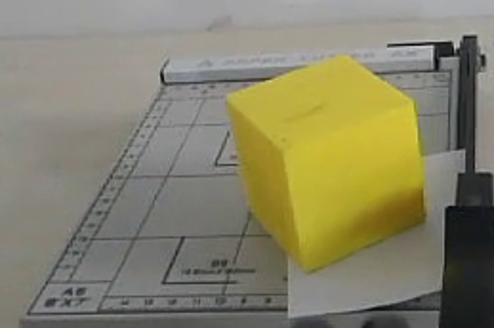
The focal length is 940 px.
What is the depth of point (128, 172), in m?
0.478
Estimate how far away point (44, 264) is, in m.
0.485
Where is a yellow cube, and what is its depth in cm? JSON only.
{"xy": [325, 134], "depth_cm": 37.0}
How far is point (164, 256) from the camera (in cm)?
41.3
